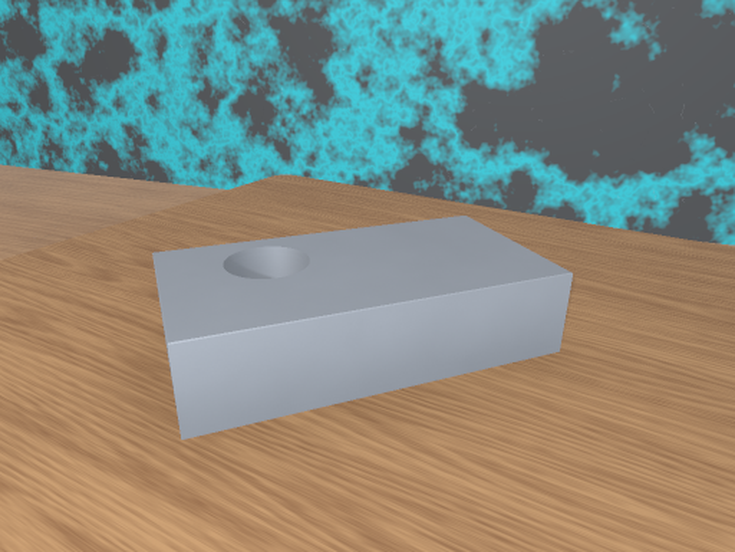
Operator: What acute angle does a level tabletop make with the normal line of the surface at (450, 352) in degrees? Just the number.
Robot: 0
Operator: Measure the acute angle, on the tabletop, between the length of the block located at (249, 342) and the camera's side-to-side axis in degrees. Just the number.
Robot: 22
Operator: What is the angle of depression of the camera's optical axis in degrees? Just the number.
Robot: 24
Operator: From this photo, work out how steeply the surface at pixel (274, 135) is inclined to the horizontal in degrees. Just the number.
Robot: 90
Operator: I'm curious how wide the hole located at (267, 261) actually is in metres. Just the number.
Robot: 0.040
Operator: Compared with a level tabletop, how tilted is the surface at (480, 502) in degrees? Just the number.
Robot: 0
